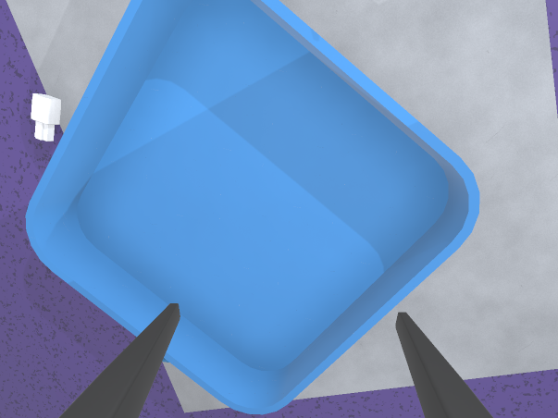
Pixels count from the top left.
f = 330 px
Question: how far to strafe and how far to raise or lower to aim at the plug
Answer in a sentence.
Answer: I'd say 8.0 inches left and 2.4 inches up.

Question: How far left or right of the fingertips is the tray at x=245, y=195? Tell me briefly.
Answer: Best guess: 1.6 inches left.

Question: Is the gripper to the left of point x=477, y=162 in the image? True or false?
Answer: True

Question: Is point x=145, y=403 on the gripper's right or left side? Tell me briefly.
Answer: Left, I think.

Question: Estimate how much forward motion is left before the fingertips draw level with point x=145, y=403. Answer in a sentence.
Answer: It's 4.9 inches.

